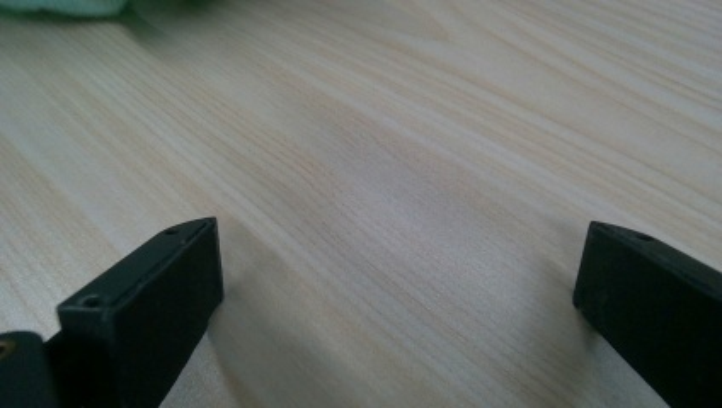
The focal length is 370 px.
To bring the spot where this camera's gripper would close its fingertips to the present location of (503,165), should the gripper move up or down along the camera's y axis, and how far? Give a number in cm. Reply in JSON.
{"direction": "up", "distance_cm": 1.9}

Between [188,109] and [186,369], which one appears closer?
[186,369]

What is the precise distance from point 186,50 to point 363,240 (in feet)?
0.343

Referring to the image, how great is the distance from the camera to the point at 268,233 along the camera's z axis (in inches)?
4.25

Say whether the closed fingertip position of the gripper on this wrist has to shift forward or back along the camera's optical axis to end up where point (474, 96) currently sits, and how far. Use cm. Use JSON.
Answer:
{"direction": "forward", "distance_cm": 1.8}

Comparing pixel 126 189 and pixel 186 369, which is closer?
pixel 186 369

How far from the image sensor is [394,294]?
100 mm

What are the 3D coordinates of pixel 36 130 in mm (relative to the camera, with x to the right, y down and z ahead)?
(-111, -25, 126)

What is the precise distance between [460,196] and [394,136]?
0.097 ft

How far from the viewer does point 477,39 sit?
144 millimetres

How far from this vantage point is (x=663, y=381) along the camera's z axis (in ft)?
0.209

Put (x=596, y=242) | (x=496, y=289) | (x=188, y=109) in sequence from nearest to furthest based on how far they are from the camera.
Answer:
(x=596, y=242)
(x=496, y=289)
(x=188, y=109)

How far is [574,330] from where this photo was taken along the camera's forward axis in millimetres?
95

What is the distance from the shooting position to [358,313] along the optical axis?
0.098 m

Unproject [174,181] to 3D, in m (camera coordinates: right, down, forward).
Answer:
(-0.059, -0.007, 0.116)

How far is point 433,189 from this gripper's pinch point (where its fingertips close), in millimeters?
17

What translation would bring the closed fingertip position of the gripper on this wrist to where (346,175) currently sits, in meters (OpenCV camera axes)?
(-0.013, -0.015, 0.004)

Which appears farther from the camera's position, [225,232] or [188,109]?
[188,109]

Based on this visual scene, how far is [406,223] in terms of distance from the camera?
10.9 cm

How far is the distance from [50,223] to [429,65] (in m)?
0.135

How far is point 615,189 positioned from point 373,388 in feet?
0.305

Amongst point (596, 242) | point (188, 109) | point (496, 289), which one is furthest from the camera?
point (188, 109)

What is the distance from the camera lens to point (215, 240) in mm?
75

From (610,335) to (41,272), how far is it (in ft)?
0.473

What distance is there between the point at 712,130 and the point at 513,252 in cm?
8.6

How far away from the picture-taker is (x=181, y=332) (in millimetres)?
64

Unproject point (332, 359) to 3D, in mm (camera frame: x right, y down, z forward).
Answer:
(-7, 39, 93)
